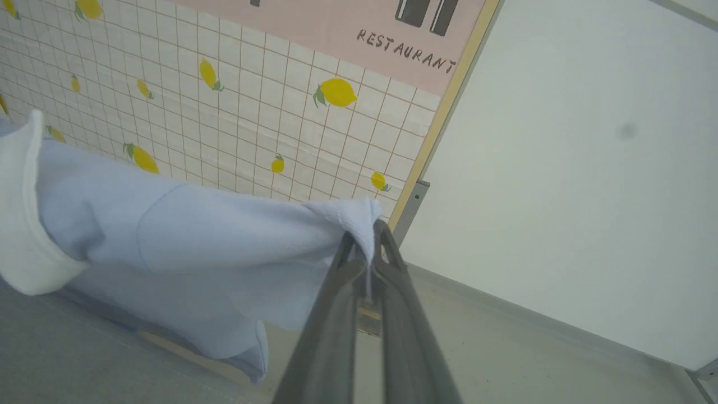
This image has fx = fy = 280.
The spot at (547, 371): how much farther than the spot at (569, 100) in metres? 0.192 m.
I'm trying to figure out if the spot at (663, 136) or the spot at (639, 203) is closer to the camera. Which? The spot at (663, 136).
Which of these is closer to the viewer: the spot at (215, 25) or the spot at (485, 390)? The spot at (215, 25).
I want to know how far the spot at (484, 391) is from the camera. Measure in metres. 0.703 m.
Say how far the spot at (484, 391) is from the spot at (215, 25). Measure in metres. 1.023 m.
